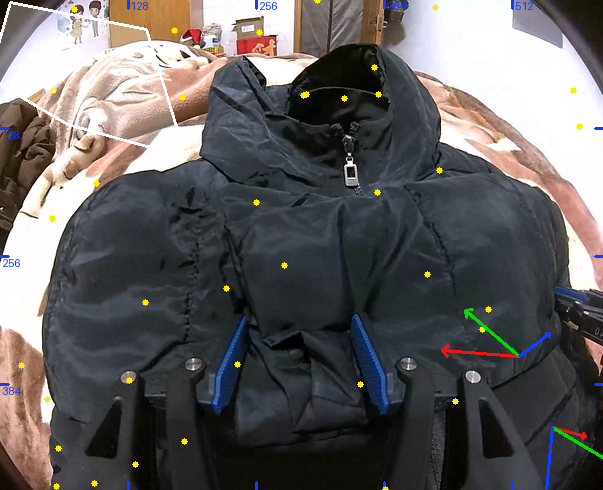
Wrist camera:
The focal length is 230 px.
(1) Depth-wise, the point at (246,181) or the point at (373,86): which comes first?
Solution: the point at (246,181)
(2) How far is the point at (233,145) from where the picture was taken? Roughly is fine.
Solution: approximately 0.17 meters
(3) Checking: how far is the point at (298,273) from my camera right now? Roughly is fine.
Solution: approximately 0.11 meters
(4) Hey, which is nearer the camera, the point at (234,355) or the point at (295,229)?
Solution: the point at (234,355)
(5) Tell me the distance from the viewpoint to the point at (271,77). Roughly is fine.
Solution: approximately 0.37 meters
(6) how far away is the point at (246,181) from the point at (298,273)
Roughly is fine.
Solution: approximately 0.09 meters
